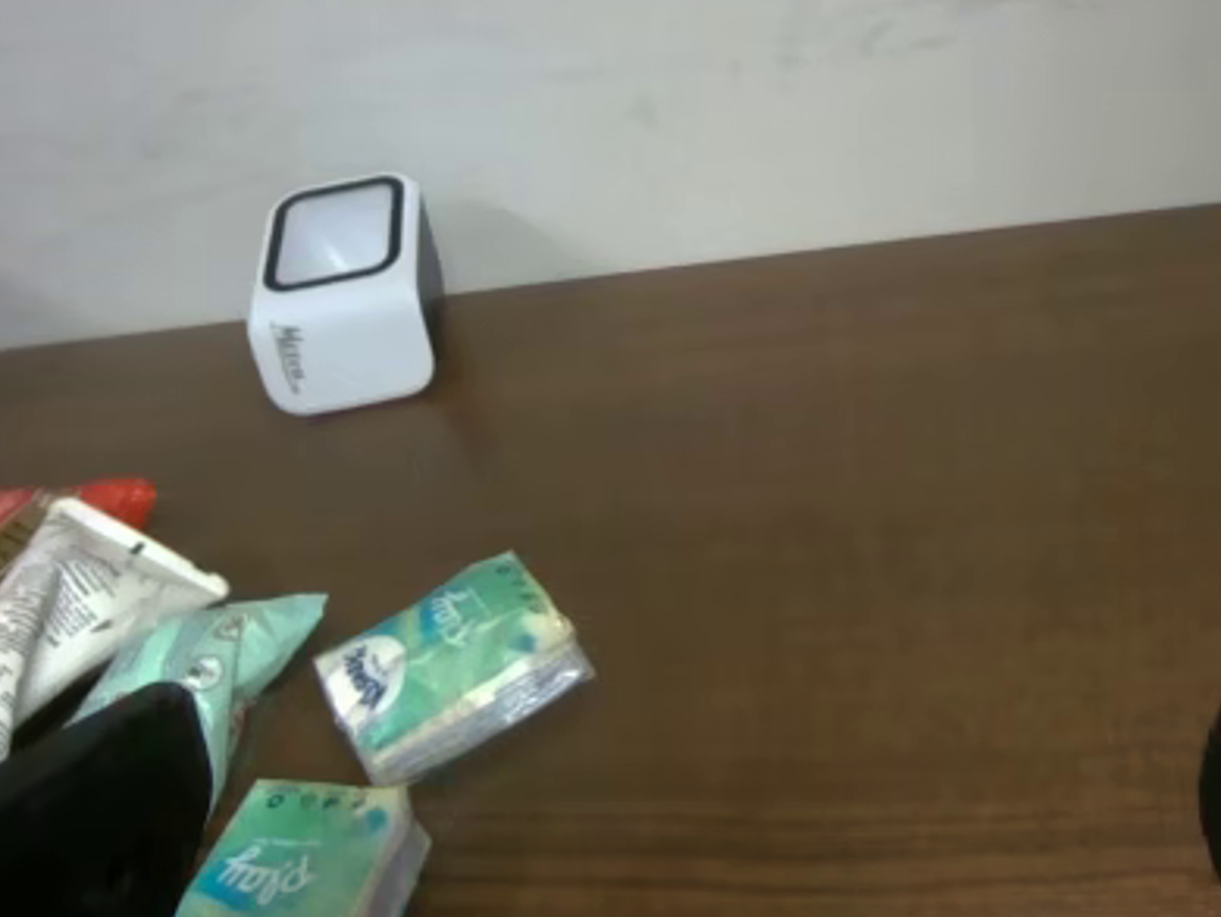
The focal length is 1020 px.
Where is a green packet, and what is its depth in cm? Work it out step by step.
Position in the image: (439, 680)
Edges: (347, 731), (554, 608)
Size in pixels = sqrt((554 - 347)^2 + (731 - 608)^2) = 241 px
Actual size ≈ 7.1 cm
Distance from the camera = focal length * actual size / size in pixels = 1020 * 7.1 / 241 = 30.0 cm
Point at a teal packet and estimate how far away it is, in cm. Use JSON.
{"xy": [314, 862], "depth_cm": 26.1}
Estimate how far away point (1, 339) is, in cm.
70.4
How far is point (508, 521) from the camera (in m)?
0.435
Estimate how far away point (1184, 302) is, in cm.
50.2
